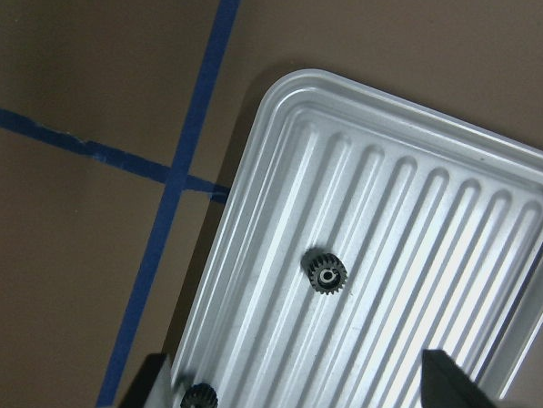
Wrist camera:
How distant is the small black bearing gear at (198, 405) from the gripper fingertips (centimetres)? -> Approximately 12.1 cm.
